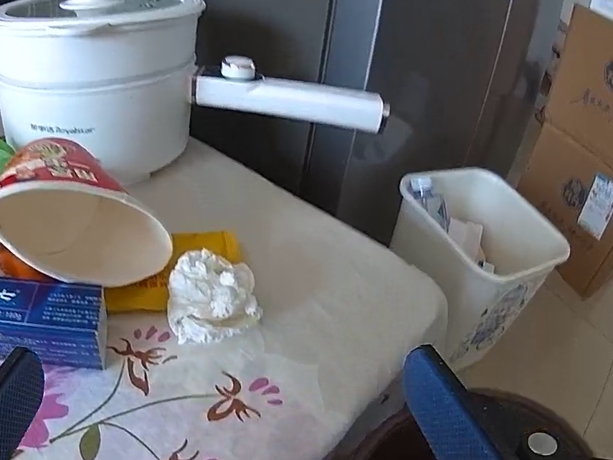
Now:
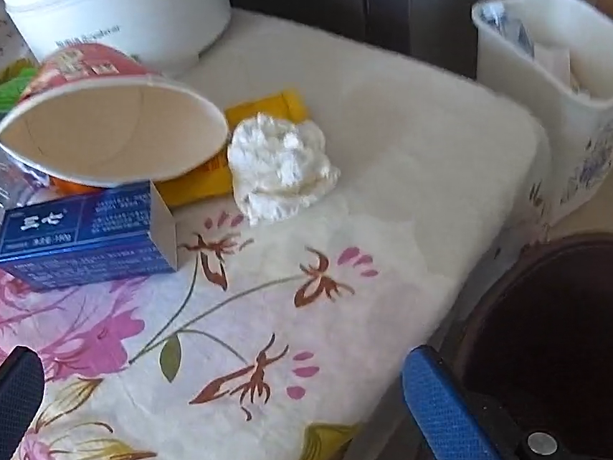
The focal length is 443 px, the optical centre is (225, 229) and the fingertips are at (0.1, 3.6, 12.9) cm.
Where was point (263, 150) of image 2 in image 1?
[202, 281]
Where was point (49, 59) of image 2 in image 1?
[31, 145]
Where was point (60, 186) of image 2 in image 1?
[4, 263]
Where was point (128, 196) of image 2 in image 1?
[80, 295]
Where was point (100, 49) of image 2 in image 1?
[78, 150]
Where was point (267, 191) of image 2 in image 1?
[198, 317]
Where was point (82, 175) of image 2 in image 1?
[34, 261]
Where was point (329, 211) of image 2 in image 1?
[247, 344]
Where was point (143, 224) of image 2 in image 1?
[90, 323]
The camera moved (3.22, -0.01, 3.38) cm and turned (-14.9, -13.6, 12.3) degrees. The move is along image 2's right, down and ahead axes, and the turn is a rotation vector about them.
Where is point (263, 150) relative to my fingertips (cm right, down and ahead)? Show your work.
Same point in image 1: (202, 281)
Lens distortion: small
Corrected for the turn = (202, 281) rotated by (14.9, 13.6, -12.3) degrees = (307, 158)
Shift in x = 307 − 263 = 44 px
Pixels from centre = 307 − 225 = 82 px
Depth = (focal length × move right − pixels from centre × move ahead) ÷ shift = (443 × 3.22 − 82 × 3.38) ÷ 44 = (1426.46 − 277.16) ÷ 44 = 1149.3 ÷ 44 = 26.1 cm
Right of the camera = (x − centre x) × depth ÷ focal length = (263 − 225) × 26.1 ÷ 443 = 2.2 cm
Down from the camera = (y − centre y) × depth ÷ focal length = (150 − 229) × 26.1 ÷ 443 = -4.7 cm
From the fingertips = (right, down, depth) − fingertips = (2.2, -4.7, 26.1) − (0.1, 3.6, 12.9) = (2.1, -8.3, 13.2) cm
Would closing now pinch that exact spot? no
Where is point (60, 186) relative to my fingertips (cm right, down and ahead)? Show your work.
Same point in image 1: (4, 263)
Lens distortion: too large to triangulate
Depth by eye ≈ 32.4 cm
Right of the camera ≈ -12.7 cm
Down from the camera ≈ -3.3 cm
From the fingertips = (right, down, depth) − fingertips = (-12.7, -3.3, 32.4) − (0.1, 3.6, 12.9) = (-12.8, -6.9, 19.5) cm
Would closing now pinch that exact spot? no
